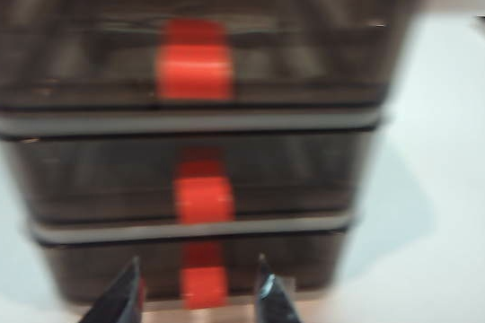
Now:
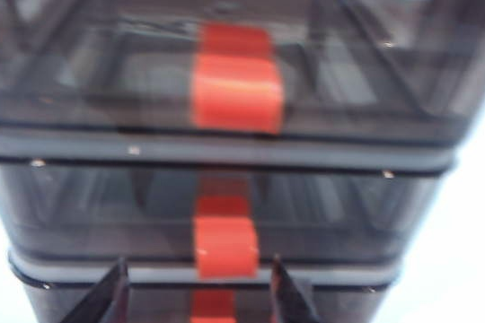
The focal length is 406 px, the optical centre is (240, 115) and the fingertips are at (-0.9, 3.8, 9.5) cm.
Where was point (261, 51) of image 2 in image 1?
[216, 39]
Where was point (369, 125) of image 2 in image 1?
[309, 92]
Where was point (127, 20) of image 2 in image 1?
[108, 20]
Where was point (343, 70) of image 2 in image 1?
[301, 51]
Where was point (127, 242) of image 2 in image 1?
[123, 205]
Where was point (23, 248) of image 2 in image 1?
[38, 215]
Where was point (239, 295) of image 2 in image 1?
[221, 244]
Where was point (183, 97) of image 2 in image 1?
[157, 79]
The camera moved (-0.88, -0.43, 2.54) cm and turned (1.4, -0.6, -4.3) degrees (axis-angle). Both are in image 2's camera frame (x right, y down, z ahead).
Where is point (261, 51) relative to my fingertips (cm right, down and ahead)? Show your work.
In image 1: (216, 39)
Lens distortion: small
Corrected for the turn = (216, 39) rotated by (-1.4, 0.6, 4.3) degrees = (226, 48)
Parallax in x = 226 − 261 = -35 px
Pixels from centre = 226 − 240 = -14 px
Depth = (focal length × move right − pixels from centre × move ahead) ÷ parallax = (406 × (-0.88) − (-14) × 2.54) ÷ (-35) = (-357.28 − (-35.56)) ÷ (-35) = -321.72 ÷ (-35) = 9.2 cm
Right of the camera = (x − centre x) × depth ÷ focal length = (261 − 240) × 9.2 ÷ 406 = 0.5 cm
Down from the camera = (y − centre y) × depth ÷ focal length = (51 − 115) × 9.2 ÷ 406 = -1.5 cm
Offset = (right, down, depth) − fingertips = (0.5, -1.5, 9.2) − (-0.9, 3.8, 9.5) = (1.4, -5.3, -0.3) cm
Is that point where the fingertips would close? no
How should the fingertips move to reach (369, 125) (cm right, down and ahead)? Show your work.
In image 1: (309, 92)
Lens distortion: small
Corrected for the turn = (309, 92) rotated by (-1.4, 0.6, 4.3) degrees = (314, 107)
Parallax in x = 314 − 369 = -55 px
Pixels from centre = 314 − 240 = 74 px
Depth = (focal length × move right − pixels from centre × move ahead) ÷ parallax = (406 × (-0.88) − 74 × 2.54) ÷ (-55) = (-357.28 − 187.96) ÷ (-55) = -545.24 ÷ (-55) = 9.9 cm
Right of the camera = (x − centre x) × depth ÷ focal length = (369 − 240) × 9.9 ÷ 406 = 3.1 cm
Down from the camera = (y − centre y) × depth ÷ focal length = (125 − 115) × 9.9 ÷ 406 = 0.2 cm
Offset = (right, down, depth) − fingertips = (3.1, 0.2, 9.9) − (-0.9, 3.8, 9.5) = (4.0, -3.6, 0.4) cm
Is that point where the fingertips would close? no
